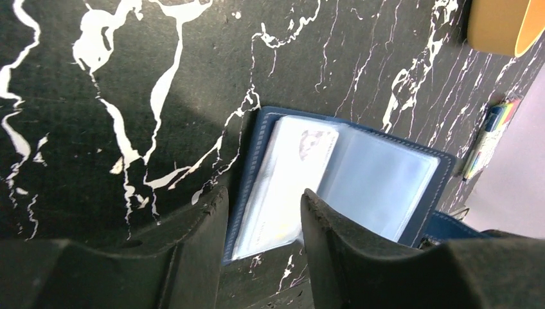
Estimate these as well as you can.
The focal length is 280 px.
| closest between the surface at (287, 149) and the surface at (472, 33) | the surface at (287, 149) |
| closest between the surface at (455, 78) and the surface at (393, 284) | the surface at (393, 284) |
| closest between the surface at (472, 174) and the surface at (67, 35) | the surface at (67, 35) |
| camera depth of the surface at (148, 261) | 4.7 centimetres |
